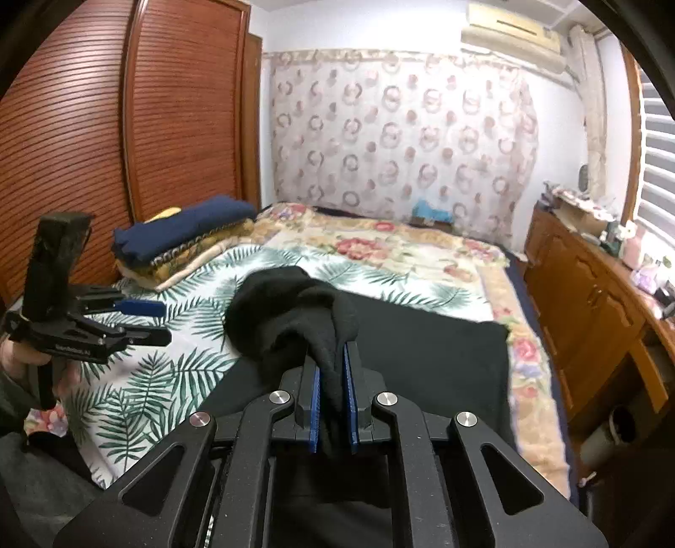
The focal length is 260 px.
**How far off is the spot at pixel 227,224 from whoever took this picture?**
0.51 m

**How far off is the spot at pixel 496,154 from whoever took this picture?**
1.52 m

**How far off is the spot at pixel 436,123 from whoever took this picture?**
1.62 m

**How far off is the spot at pixel 147,297 from whoever took this picture?**
0.37 m

**How far off is the spot at pixel 371,171 from whoever took this picture?**
1.99 m

**How far off is the spot at pixel 270,135 from whoever took this picture?**
2.11 m

